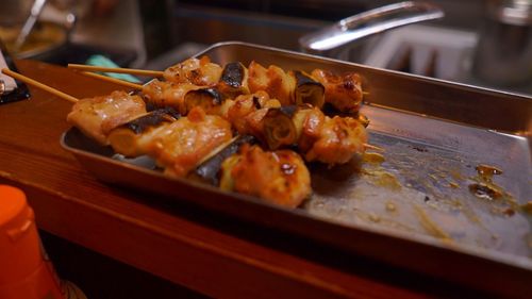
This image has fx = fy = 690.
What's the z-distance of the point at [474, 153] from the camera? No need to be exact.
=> Approximately 14 inches.
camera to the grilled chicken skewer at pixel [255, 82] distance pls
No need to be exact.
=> Approximately 14 inches.
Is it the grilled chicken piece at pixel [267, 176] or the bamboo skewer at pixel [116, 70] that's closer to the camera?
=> The grilled chicken piece.
